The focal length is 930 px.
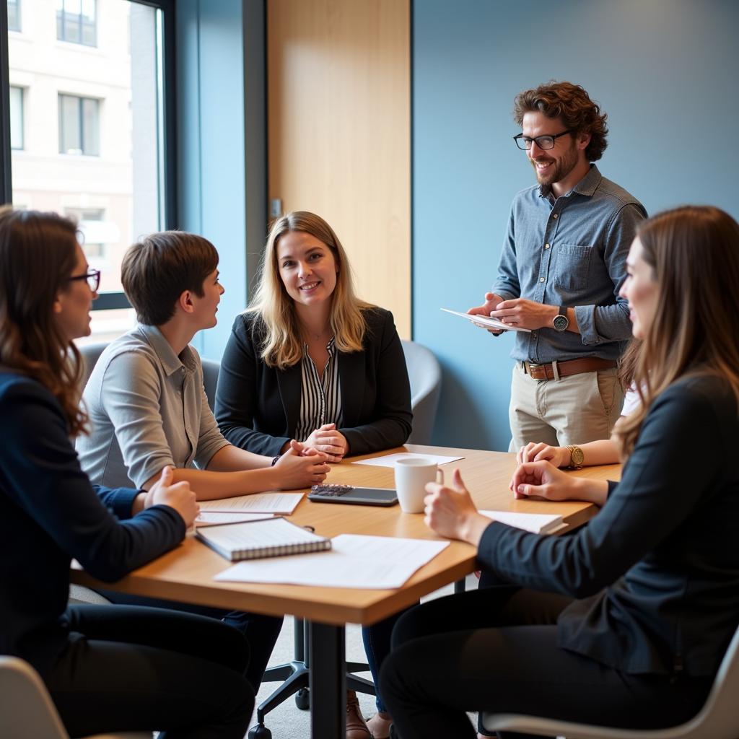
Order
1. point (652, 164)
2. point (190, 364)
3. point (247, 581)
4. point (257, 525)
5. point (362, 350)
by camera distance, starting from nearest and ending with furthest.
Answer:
point (247, 581) → point (257, 525) → point (190, 364) → point (362, 350) → point (652, 164)

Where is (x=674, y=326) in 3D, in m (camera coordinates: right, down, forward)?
(0.47, -0.07, 1.42)

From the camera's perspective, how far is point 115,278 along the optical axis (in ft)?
15.1

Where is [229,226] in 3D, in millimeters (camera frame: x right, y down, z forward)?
(-711, -722, 4727)

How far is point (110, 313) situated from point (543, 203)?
2.42 meters

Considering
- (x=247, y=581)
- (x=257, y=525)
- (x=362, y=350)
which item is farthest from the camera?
(x=362, y=350)

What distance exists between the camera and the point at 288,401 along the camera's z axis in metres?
2.56

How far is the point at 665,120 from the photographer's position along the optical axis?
366 centimetres

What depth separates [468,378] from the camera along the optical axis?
4.25 m

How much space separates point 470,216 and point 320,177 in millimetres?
888

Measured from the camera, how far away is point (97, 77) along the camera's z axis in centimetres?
451

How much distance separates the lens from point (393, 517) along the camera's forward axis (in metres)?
1.77

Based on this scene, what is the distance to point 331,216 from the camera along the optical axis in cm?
463

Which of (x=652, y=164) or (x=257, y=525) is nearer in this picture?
(x=257, y=525)

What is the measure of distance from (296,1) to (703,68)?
6.74ft

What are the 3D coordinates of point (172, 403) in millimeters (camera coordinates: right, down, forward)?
(-444, 77, 2100)

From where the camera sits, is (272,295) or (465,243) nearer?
(272,295)

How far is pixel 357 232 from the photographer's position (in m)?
4.56

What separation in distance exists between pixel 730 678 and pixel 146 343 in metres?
1.35

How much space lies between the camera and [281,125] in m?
4.75

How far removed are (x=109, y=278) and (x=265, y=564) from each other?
11.2ft

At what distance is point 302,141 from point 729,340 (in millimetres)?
3581

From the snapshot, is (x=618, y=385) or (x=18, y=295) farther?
(x=618, y=385)
